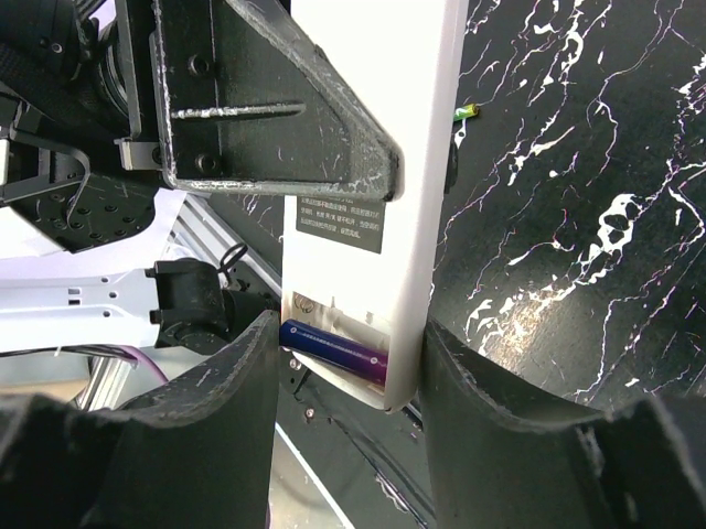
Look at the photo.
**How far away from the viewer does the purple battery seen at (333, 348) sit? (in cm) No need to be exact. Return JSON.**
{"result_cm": 13}

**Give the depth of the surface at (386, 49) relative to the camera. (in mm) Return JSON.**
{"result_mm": 102}

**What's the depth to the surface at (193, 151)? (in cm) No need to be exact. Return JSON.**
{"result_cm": 14}

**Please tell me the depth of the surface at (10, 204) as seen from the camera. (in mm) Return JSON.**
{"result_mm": 221}

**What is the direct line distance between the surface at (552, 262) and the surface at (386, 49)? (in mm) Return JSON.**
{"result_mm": 274}

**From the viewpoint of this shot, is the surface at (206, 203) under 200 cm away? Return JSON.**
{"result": true}

